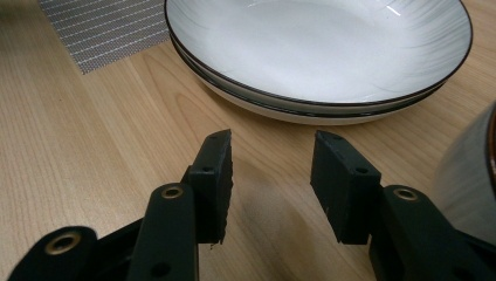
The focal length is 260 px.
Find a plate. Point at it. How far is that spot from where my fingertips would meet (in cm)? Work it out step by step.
Where the fingertips would meet: pixel (267, 154), depth ≈ 11.2 cm
Plate: pixel (316, 47), depth ≈ 17.9 cm
Ahead = object depth - fingertip depth = 17.9 - 11.2 = 6.7 cm
Right of the fingertips ≈ 4.0 cm
Down from the fingertips ≈ -7.2 cm
Total distance = sqrt(ahead^2 + right^2 + down^2) = sqrt(6.7^2 + 4.0^2 + (-7.2)^2) = 10.6 cm
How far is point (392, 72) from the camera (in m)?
0.154
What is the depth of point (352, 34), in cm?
18.5
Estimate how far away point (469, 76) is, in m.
0.177
